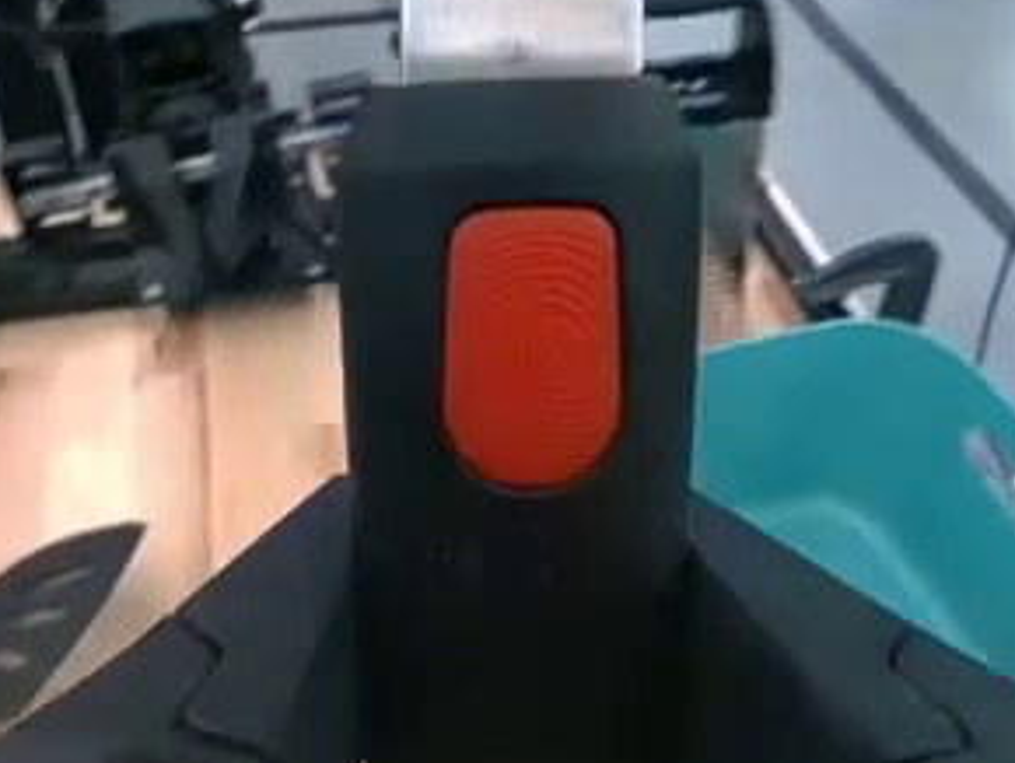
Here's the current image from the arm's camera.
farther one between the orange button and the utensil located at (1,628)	The utensil
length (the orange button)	20 millimeters
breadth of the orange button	12 millimeters
